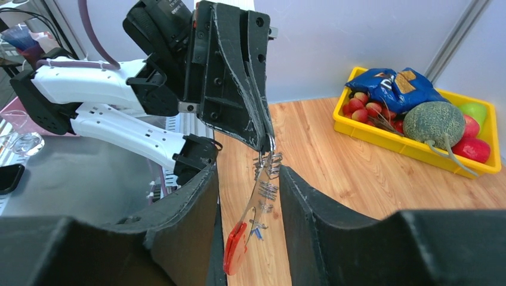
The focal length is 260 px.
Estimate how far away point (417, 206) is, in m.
0.56
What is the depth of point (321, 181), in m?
0.60
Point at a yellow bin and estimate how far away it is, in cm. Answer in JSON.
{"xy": [412, 148], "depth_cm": 61.0}
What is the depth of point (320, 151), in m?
0.66
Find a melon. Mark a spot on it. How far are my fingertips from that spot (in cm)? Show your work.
Where the fingertips would meet: pixel (240, 172), depth: about 14.9 cm
Melon: pixel (434, 121), depth: about 56.1 cm
Ahead = object depth - fingertip depth = 56.1 - 14.9 = 41.2 cm
Right of the fingertips: about 41.4 cm
Down from the fingertips: about -6.2 cm
Distance = sqrt(ahead^2 + right^2 + down^2) = sqrt(41.2^2 + 41.4^2 + (-6.2)^2) = 58.7 cm
